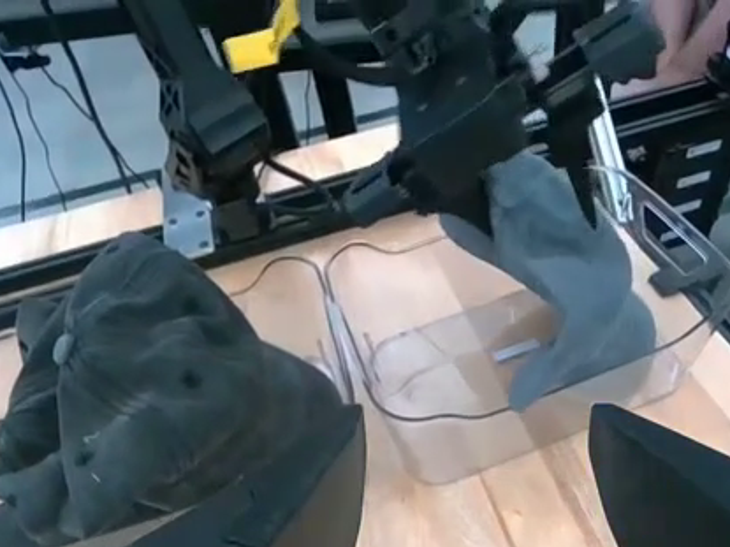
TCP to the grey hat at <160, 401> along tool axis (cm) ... 17
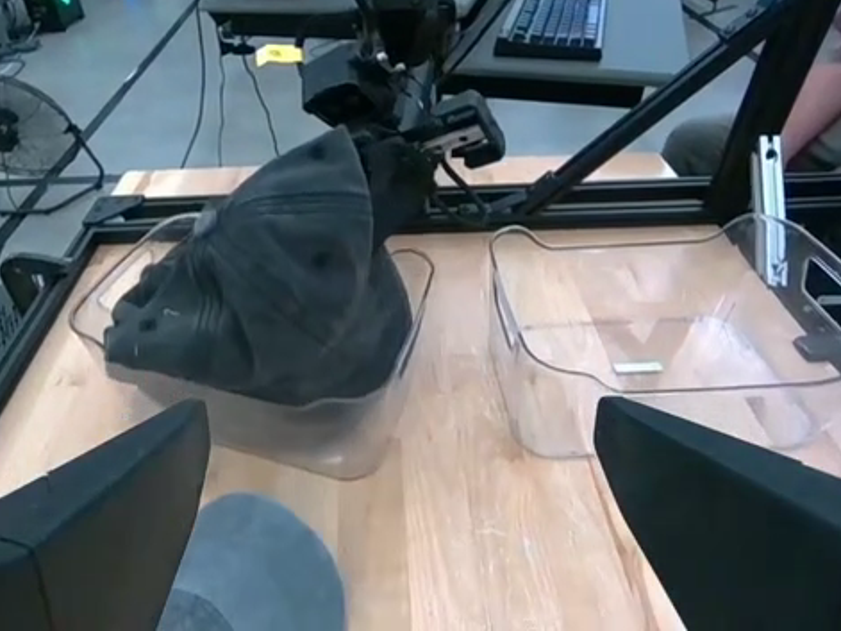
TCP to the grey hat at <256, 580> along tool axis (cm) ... 17
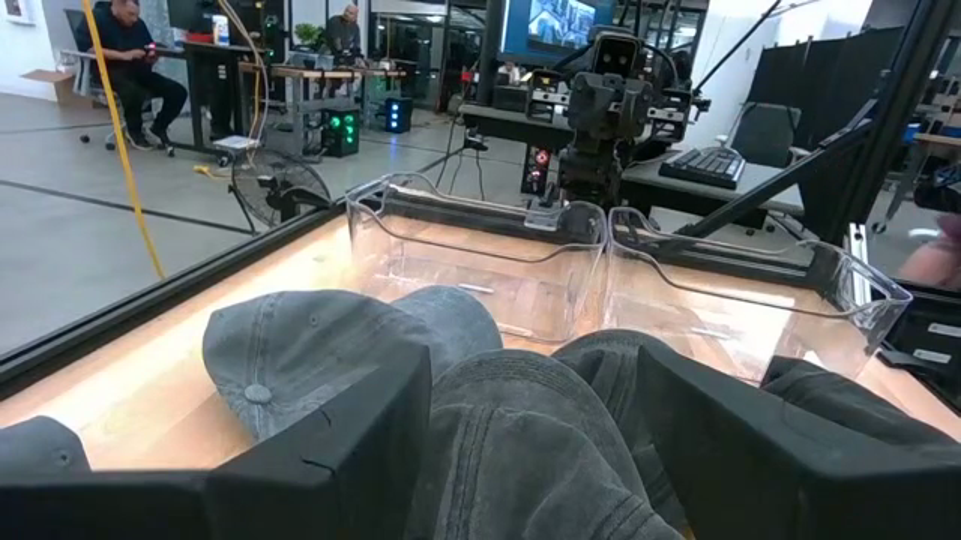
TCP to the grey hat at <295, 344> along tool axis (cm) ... 19
